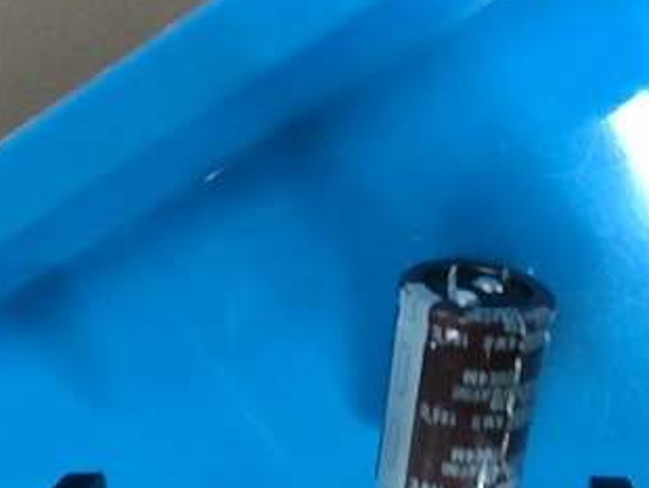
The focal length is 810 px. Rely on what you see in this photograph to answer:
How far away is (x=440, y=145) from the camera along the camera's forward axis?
0.527 ft

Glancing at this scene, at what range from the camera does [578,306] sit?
16.9 cm

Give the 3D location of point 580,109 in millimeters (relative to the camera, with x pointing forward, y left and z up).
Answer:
(155, -50, 26)

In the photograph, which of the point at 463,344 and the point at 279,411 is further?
the point at 279,411

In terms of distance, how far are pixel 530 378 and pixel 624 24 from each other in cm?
6.9

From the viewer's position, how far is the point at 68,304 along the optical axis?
184 mm

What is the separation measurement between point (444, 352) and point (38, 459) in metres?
0.110

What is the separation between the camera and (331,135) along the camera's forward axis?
16.3 centimetres

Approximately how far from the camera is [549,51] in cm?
15.2

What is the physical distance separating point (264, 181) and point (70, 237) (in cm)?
4.0

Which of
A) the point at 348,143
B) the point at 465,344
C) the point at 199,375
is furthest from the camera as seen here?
the point at 199,375

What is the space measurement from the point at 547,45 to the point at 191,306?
0.093 m

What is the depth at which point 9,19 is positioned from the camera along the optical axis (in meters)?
0.169

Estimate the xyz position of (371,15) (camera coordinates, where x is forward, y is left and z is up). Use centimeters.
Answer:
(13.1, -0.8, 3.7)

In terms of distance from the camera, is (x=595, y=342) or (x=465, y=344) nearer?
(x=465, y=344)

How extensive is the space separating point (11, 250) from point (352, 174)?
0.066 meters

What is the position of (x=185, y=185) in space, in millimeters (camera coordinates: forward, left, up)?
(169, 28, 12)

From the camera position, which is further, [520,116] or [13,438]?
[13,438]

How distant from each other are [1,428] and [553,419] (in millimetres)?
128

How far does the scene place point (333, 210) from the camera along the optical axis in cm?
16.8

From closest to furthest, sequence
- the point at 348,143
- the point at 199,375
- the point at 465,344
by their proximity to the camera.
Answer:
the point at 465,344 < the point at 348,143 < the point at 199,375

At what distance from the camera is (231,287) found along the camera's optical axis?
0.177 metres

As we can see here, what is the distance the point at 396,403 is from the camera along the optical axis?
154 millimetres
